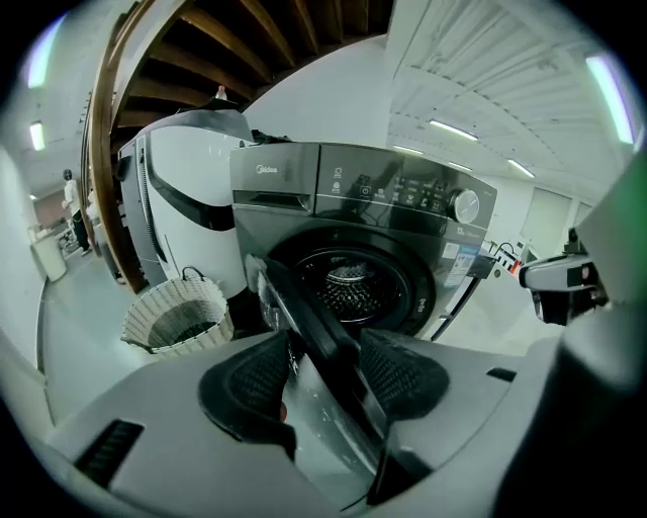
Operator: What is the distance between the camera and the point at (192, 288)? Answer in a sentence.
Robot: The camera is separated from the point at (192, 288) by 22.7 in.
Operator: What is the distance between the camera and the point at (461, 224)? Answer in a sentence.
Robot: The camera is separated from the point at (461, 224) by 10.0 in.
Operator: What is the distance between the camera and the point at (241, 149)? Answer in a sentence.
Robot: The camera is separated from the point at (241, 149) by 10.4 in.
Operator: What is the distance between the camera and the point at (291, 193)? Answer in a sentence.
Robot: The camera is separated from the point at (291, 193) by 11.1 in.
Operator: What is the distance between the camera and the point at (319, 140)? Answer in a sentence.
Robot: The camera is separated from the point at (319, 140) by 56.4 in.
